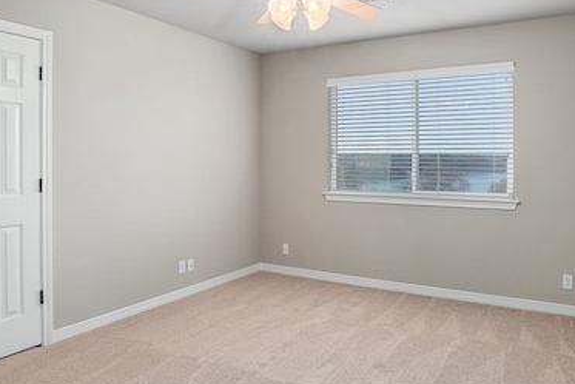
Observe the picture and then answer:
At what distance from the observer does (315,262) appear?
5293mm

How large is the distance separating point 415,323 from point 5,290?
303 centimetres

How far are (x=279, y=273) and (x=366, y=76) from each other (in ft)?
8.07

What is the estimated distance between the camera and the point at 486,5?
3.59 m

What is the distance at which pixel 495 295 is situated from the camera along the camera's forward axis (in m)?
4.19

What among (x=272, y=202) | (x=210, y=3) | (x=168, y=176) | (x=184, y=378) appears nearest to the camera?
(x=184, y=378)

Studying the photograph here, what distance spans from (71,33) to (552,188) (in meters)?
4.13

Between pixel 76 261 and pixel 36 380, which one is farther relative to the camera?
pixel 76 261

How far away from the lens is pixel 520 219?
13.3 ft

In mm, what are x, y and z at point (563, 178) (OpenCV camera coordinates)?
(2414, -121, 3835)

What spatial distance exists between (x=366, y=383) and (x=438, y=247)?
208 cm

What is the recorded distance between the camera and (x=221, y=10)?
3.95m

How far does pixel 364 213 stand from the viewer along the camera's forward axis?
494cm

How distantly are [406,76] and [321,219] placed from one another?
1.80 m

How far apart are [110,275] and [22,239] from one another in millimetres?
774

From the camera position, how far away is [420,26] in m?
4.26

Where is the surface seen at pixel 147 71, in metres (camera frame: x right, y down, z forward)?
(-1.22, -1.07, 4.28)

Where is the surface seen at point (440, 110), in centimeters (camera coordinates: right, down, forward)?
(152, -81, 446)

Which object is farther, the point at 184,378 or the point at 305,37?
the point at 305,37

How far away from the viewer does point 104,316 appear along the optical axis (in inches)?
157

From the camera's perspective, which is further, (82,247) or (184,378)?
(82,247)

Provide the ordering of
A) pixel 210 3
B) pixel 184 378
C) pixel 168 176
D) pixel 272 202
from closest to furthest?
pixel 184 378 → pixel 210 3 → pixel 168 176 → pixel 272 202

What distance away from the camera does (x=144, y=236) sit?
170 inches
